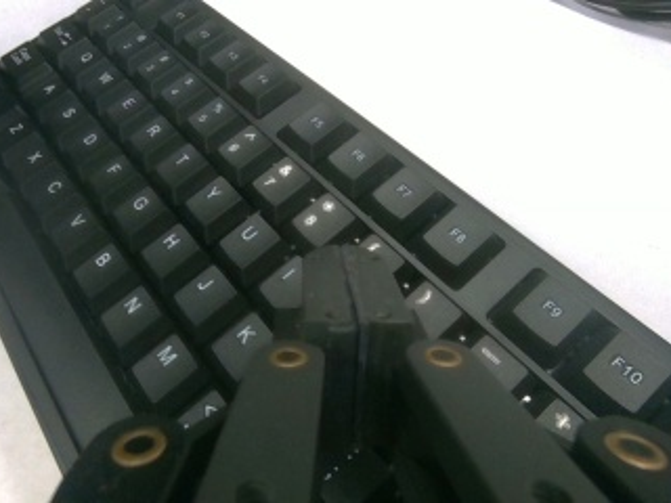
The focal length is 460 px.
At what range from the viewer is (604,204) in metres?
0.150

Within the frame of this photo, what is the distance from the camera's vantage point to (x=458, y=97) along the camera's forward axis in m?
0.176

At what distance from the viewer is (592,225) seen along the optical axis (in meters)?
0.147

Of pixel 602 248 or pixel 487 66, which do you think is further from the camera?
pixel 487 66

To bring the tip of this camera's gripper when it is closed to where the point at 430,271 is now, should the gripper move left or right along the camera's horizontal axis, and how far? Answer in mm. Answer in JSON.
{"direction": "right", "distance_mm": 25}

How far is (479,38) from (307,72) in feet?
0.234

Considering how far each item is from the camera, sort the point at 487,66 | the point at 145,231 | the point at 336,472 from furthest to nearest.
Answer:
the point at 487,66
the point at 145,231
the point at 336,472

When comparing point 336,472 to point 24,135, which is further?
point 24,135

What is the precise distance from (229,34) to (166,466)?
0.163 metres

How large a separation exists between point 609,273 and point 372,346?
0.098m

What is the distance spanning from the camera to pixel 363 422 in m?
0.078

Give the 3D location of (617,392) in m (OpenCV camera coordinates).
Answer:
(0.059, 0.030, 0.101)

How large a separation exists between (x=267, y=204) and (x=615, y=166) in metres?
0.115

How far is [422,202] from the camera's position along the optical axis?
12.7cm

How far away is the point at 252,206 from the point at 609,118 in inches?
5.04

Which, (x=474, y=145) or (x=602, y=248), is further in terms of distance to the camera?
(x=474, y=145)

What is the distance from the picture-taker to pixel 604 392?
10.1 centimetres

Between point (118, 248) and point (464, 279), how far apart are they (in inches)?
3.93

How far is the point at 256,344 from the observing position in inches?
4.43

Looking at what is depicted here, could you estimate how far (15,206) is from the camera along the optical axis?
14.4 cm

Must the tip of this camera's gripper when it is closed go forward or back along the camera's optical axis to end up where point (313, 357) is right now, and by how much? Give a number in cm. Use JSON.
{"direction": "back", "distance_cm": 4.6}

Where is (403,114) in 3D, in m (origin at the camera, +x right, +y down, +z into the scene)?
(0.025, -0.052, 0.174)

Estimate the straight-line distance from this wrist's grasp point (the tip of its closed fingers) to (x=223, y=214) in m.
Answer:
0.041

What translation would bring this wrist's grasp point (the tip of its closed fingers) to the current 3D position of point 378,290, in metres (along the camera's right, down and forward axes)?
(0.008, 0.000, -0.030)

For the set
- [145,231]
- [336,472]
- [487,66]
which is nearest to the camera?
[336,472]

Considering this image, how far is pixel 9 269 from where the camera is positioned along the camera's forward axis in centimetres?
13.3

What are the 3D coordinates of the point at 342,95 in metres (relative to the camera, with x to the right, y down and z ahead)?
(0.003, -0.062, 0.182)
